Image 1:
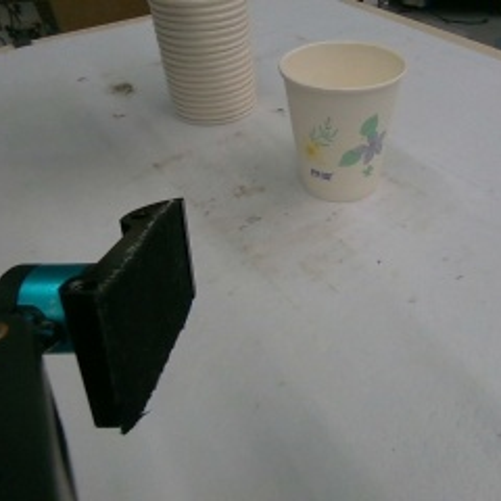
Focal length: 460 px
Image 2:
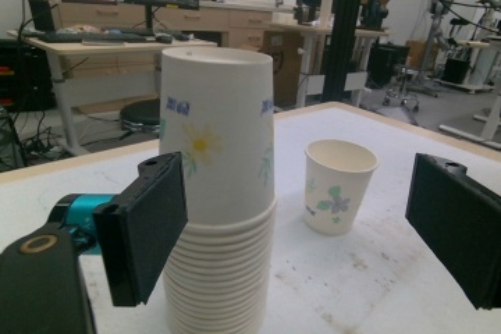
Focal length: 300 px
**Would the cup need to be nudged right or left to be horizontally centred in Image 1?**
Left

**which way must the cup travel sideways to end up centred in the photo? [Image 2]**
Left

